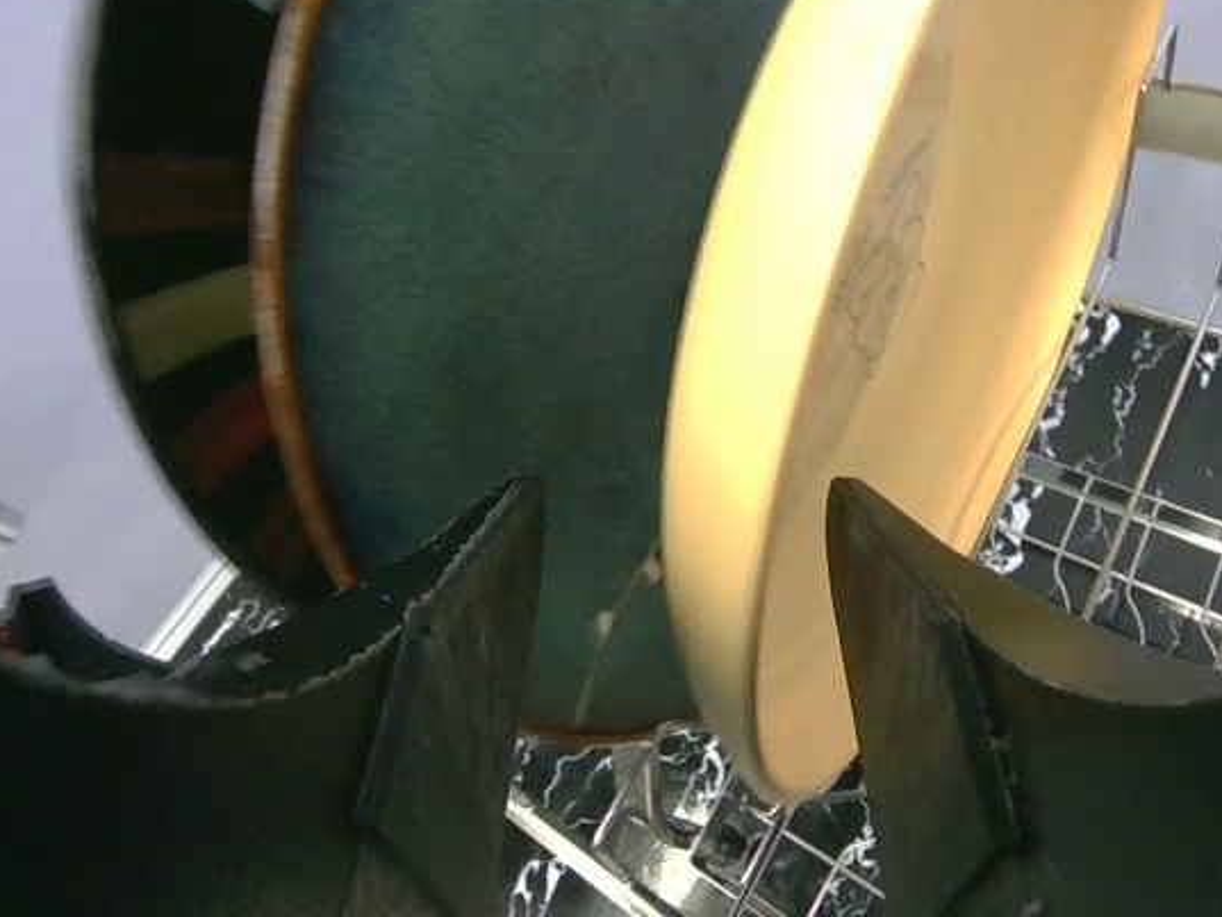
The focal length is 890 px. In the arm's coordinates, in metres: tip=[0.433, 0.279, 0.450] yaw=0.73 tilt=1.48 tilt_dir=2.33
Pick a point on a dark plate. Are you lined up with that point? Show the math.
Dark plate: at (506, 212)
Going straight down, the gripper lands at: (923, 841)
Gap right in the picture ≈ -0.018 m
Gap up in the picture ≈ 0.037 m
Picture right, in the arm's axes = (cos(yaw), sin(yaw)) = (cos(0.73), sin(0.73)) = (0.745, 0.667)
Picture up, in the arm's axes = (-sin(yaw), cos(yaw)) = (-0.667, 0.745)
Move = gap right × picture right + gap up × picture up = -0.018 × (0.745, 0.667) + 0.037 × (-0.667, 0.745) = (-0.038, 0.016) m
Target = tip + move = (0.433, 0.279) + (-0.038, 0.016) = (0.395, 0.295) m
Length of the move = √((-0.038)² + 0.016²) = 0.041 m
Lined up (within 0.02 m)? 0.041 ≥ 0.02, so no
